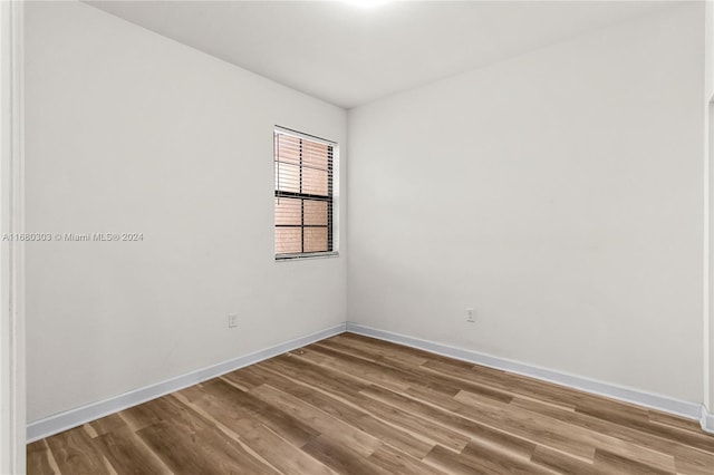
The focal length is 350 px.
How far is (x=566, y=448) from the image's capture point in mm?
1957

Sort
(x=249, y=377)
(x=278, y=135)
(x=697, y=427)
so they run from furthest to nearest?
(x=278, y=135), (x=249, y=377), (x=697, y=427)

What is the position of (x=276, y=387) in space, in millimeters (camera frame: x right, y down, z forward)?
(-631, 1171, 2740)

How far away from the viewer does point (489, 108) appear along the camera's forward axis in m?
3.13

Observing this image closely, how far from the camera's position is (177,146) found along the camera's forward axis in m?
2.71

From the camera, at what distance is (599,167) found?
8.52 ft

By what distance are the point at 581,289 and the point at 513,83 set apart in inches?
70.1

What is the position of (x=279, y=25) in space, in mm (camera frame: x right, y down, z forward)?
(-551, -1510, 2494)

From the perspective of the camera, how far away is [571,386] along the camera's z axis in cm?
271

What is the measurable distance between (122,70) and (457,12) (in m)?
2.33

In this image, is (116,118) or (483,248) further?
(483,248)

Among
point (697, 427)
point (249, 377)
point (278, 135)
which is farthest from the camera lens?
point (278, 135)

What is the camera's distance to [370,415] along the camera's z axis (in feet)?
7.63

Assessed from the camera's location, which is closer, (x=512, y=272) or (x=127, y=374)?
(x=127, y=374)

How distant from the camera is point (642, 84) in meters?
2.44

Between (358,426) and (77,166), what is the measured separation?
2.42 metres

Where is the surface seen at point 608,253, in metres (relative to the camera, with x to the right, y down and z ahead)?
(1.85, 0.12, 2.58)

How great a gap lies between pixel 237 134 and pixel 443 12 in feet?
6.23

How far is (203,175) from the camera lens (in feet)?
9.44

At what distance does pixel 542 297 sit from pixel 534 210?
0.72 meters

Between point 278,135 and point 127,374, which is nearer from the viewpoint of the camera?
point 127,374

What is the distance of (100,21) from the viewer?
7.59 feet

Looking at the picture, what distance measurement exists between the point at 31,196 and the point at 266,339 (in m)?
2.07
